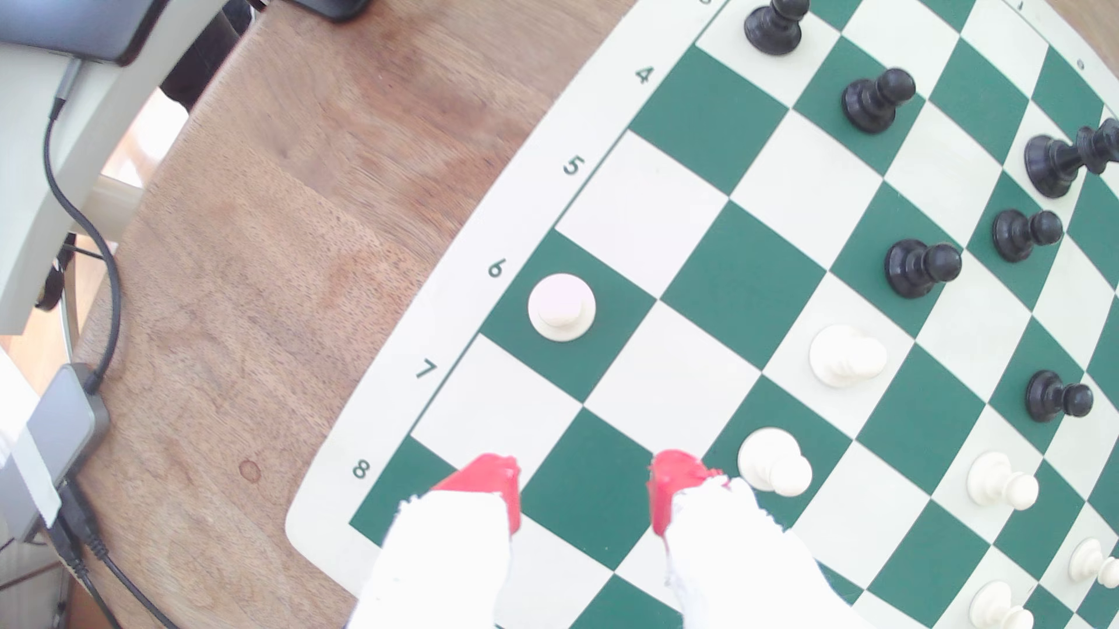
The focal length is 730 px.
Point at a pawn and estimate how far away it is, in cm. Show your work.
Position in the image: (561, 306)
Opposite edges: (553, 273), (570, 341)
Size in the image = sqrt((570 - 553)^2 + (341 - 273)^2) = 70 px
Actual size ≈ 2.0 cm
Depth = focal length * actual size / size in the image = 730 * 2.0 / 70 = 20.9 cm
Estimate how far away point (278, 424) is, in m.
0.208
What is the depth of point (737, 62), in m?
0.209
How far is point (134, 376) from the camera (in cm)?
21.0
